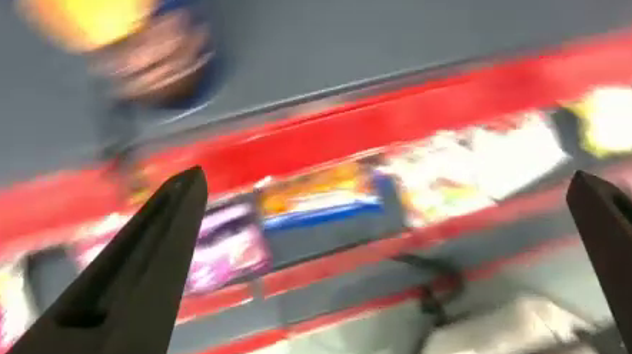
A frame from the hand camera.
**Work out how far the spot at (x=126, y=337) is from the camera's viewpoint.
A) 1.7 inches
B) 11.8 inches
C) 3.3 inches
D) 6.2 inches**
C

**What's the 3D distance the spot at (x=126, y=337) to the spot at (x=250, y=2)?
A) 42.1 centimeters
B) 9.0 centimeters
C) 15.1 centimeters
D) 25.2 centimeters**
D

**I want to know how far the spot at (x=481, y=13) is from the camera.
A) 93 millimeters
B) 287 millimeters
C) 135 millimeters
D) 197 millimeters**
B

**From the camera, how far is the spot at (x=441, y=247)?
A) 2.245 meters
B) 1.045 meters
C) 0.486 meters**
B

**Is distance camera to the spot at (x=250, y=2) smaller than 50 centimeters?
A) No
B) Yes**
B

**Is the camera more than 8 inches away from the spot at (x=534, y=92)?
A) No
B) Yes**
B

